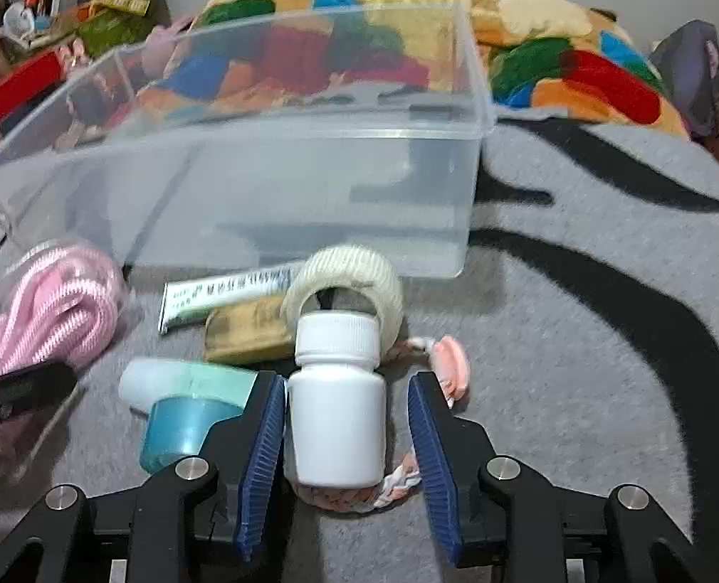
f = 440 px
Query: What's the camera depth reading for the blue tape roll at 181,425?
Result: 10.9 cm
Query: In this image, is the cream tape roll at 344,276 over 30 cm away from the camera?
Result: Nope
Query: how far between the colourful quilt at 565,55 and the grey blanket at 601,375
Result: 60.2 cm
Query: Along the viewing direction, how far away is the white pill bottle at 337,404?
Result: 11.5 cm
